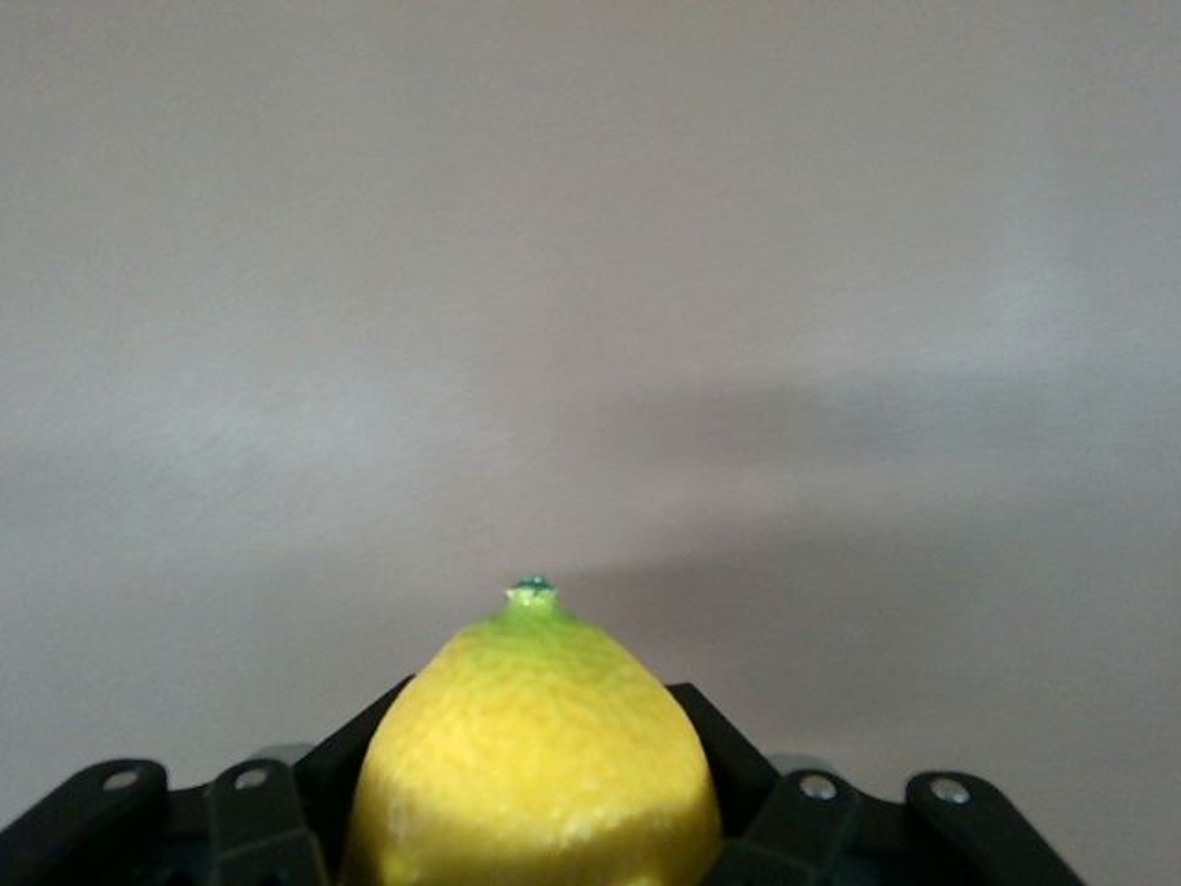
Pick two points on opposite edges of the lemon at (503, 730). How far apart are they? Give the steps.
Real span ≈ 5.3 cm
Edges: (377, 730), (694, 730)
Span in the image = 694 - 377 = 317 px
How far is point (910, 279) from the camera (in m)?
0.279
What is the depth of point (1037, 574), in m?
0.283
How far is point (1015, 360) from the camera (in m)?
0.280
